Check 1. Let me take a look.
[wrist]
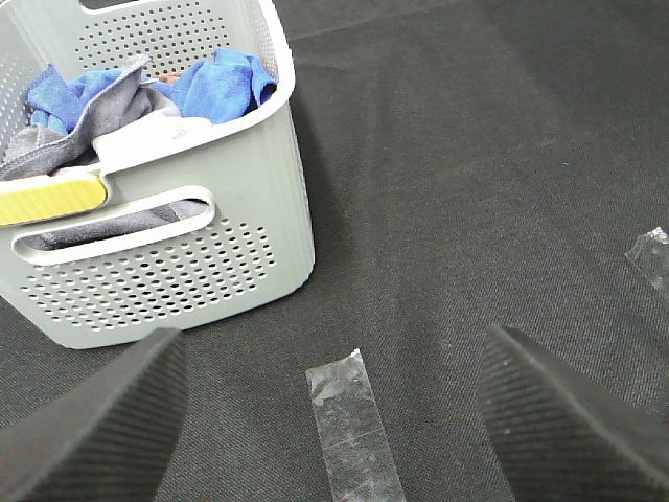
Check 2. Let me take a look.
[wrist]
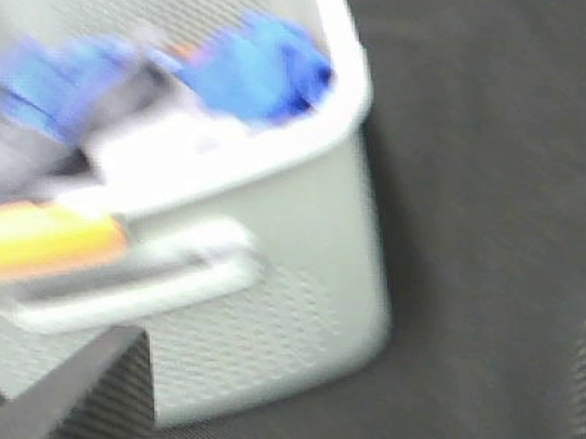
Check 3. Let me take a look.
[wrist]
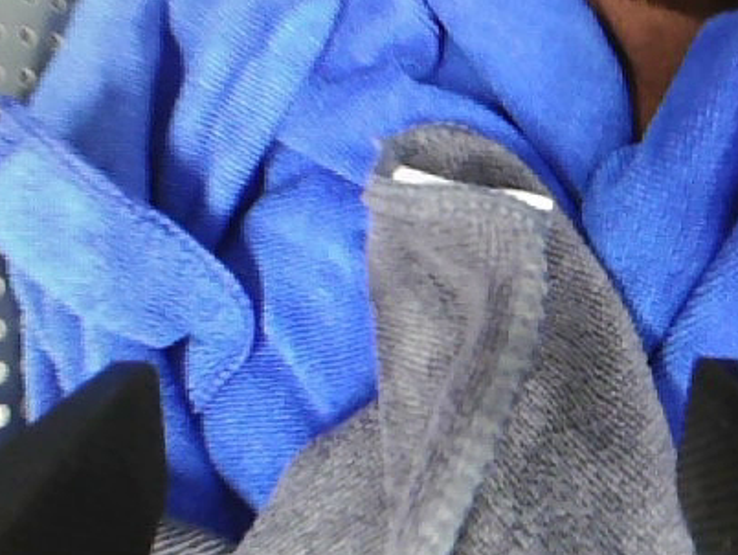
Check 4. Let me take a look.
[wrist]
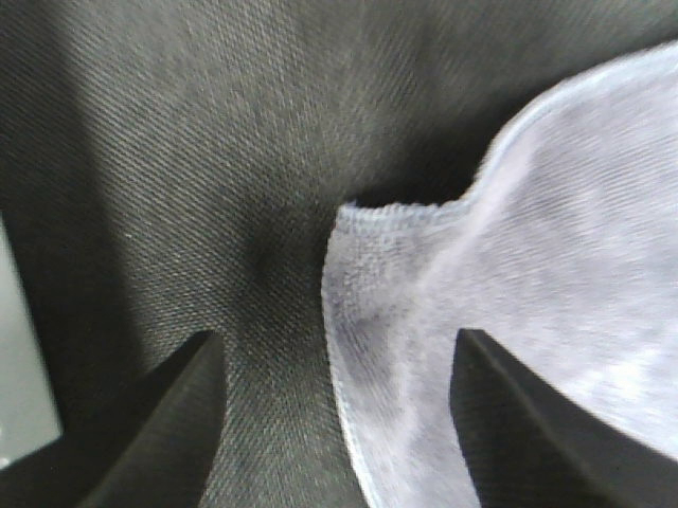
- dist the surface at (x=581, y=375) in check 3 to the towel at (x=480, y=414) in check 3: 5cm
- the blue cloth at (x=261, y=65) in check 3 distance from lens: 20cm
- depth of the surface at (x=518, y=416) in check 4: 8cm
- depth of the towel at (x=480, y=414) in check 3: 13cm
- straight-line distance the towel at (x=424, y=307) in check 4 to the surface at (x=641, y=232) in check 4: 6cm
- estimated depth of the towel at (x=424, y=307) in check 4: 15cm
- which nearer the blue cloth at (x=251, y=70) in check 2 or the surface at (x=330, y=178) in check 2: the surface at (x=330, y=178) in check 2
